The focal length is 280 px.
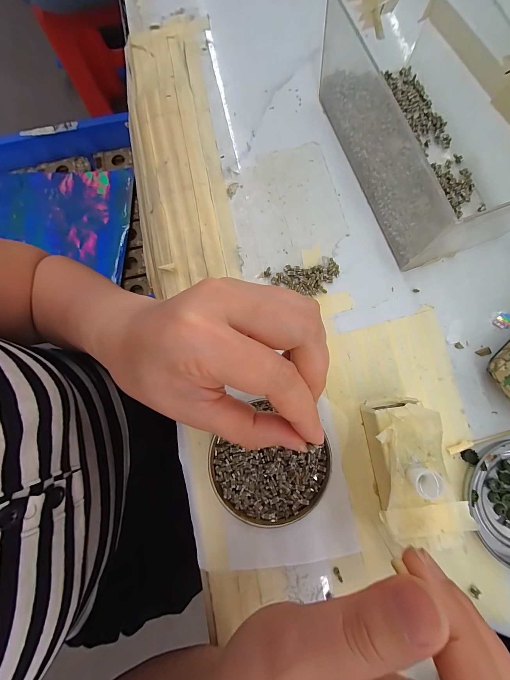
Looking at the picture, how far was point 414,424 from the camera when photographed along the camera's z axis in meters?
0.160

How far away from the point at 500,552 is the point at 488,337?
141 millimetres

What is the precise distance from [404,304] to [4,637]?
11.80 inches

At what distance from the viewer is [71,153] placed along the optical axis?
0.578 metres

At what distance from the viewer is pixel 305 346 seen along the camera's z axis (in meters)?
0.118

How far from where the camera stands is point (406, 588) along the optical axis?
89mm

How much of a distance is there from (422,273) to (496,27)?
149 millimetres

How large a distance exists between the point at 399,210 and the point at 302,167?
0.087m

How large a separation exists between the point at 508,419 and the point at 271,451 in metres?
0.166

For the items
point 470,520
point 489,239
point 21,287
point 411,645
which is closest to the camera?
point 411,645

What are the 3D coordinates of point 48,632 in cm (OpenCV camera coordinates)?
(-11.6, 16.7, 17.5)

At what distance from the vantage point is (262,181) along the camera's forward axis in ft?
0.764

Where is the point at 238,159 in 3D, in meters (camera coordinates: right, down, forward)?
(-0.012, -0.152, 0.239)

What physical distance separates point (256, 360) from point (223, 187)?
18.6cm

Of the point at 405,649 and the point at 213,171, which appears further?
the point at 213,171

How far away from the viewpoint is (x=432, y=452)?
0.158 m

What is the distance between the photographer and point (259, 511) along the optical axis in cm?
18.7

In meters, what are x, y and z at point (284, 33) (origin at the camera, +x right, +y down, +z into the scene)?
(0.034, -0.323, 0.293)

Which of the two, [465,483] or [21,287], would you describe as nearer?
[465,483]

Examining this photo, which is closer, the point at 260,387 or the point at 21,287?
the point at 260,387

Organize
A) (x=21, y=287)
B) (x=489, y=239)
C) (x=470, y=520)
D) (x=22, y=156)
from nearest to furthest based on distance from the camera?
(x=470, y=520) < (x=489, y=239) < (x=21, y=287) < (x=22, y=156)

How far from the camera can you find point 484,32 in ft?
0.553

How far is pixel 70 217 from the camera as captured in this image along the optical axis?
0.566 m
